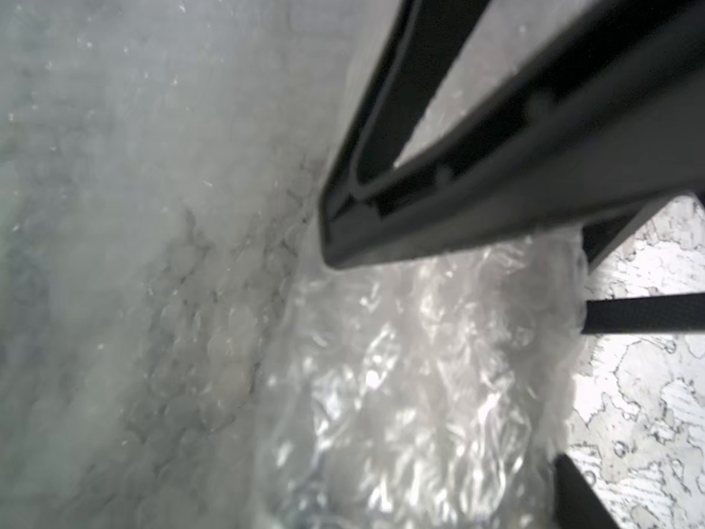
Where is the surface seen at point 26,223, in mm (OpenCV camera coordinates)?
(-103, -13, 149)

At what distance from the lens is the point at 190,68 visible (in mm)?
155

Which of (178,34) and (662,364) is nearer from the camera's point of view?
(662,364)

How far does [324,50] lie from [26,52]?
102 millimetres

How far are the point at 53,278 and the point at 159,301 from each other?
33mm

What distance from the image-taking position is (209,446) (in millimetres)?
134

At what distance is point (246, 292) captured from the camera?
0.142 metres

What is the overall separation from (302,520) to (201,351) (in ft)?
0.247

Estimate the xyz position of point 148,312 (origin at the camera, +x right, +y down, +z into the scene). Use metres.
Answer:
(-0.064, 0.014, 0.142)

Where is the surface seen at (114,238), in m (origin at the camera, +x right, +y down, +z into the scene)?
(-0.077, -0.009, 0.146)

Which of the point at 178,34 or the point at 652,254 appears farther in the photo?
the point at 178,34

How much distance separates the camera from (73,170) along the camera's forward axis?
15.1cm

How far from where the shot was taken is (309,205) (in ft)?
0.482

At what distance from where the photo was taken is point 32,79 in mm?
157

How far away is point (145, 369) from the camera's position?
13.9 cm

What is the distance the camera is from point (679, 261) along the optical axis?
0.435 ft

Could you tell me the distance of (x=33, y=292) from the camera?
0.145 meters

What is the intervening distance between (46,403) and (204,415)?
0.151 feet

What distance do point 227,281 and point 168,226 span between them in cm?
2.7

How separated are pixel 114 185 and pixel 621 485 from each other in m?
0.200
